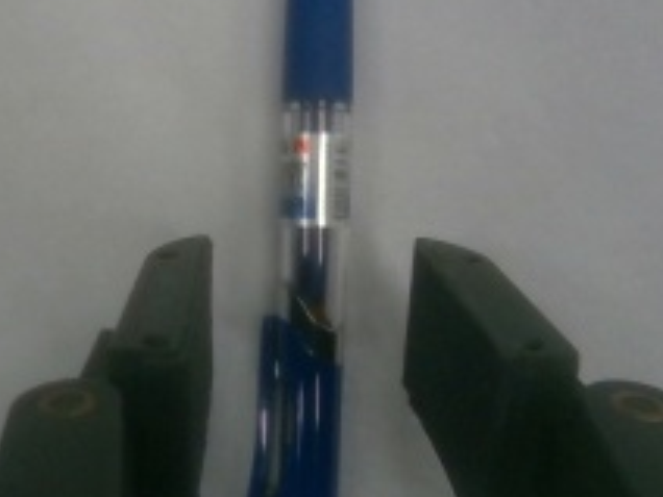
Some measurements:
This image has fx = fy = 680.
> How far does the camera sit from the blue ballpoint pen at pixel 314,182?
11.7 cm
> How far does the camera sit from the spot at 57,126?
11.6 cm
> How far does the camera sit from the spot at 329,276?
11.9 cm
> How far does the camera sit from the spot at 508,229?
12.8 cm
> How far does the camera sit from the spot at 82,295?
11.9 cm
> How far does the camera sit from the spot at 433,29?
12.3 cm
